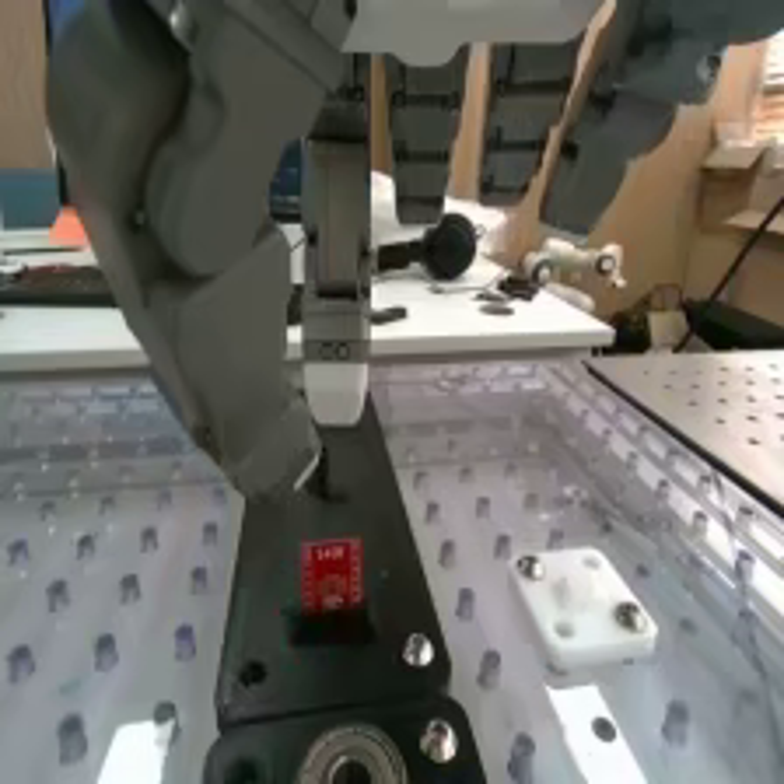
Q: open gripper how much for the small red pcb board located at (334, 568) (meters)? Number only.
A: 0.02
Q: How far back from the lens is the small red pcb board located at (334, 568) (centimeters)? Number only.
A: 15
